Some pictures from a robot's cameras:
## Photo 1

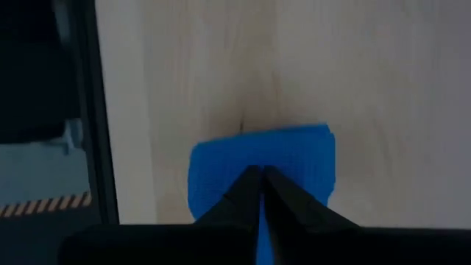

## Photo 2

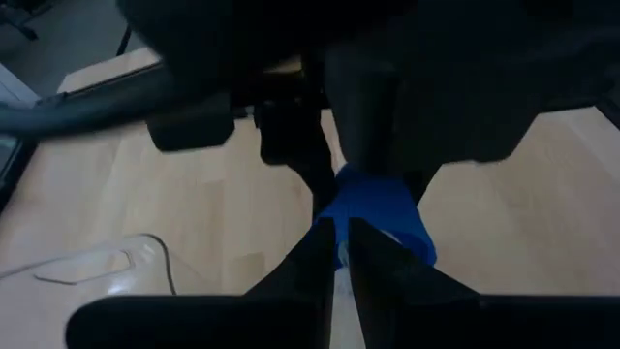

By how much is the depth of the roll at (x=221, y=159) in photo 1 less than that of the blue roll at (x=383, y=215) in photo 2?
2.1 centimetres
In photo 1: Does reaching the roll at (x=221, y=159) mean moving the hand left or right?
left
